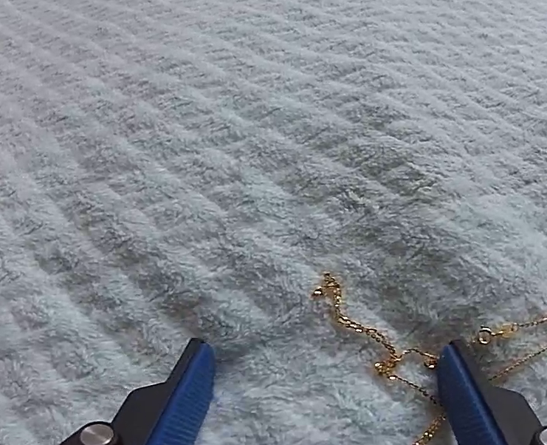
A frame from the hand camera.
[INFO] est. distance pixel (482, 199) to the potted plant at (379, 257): Potted plant not visible.
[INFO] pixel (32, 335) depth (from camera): 0.120 meters.
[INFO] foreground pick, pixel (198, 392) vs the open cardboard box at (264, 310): Not in frame.
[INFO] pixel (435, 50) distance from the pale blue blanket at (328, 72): 0.060 meters.
